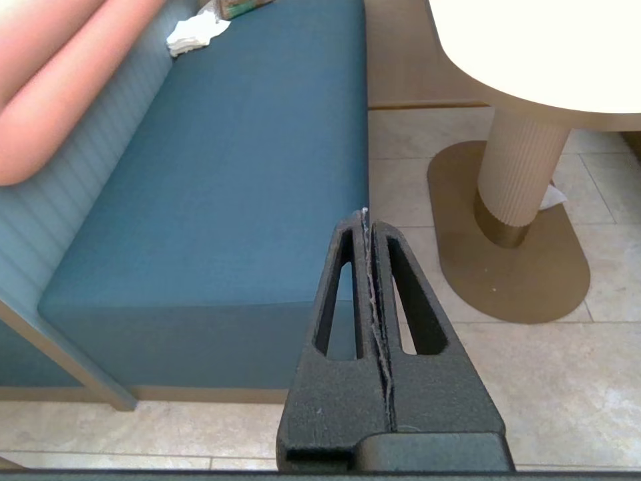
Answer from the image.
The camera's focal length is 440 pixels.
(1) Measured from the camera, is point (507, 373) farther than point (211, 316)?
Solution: Yes.
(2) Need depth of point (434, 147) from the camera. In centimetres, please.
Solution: About 152.0 cm.
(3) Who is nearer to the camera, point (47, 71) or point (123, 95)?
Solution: Point (47, 71).
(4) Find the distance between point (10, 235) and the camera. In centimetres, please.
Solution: About 63.9 cm.
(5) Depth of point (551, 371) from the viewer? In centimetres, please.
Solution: About 97.8 cm.
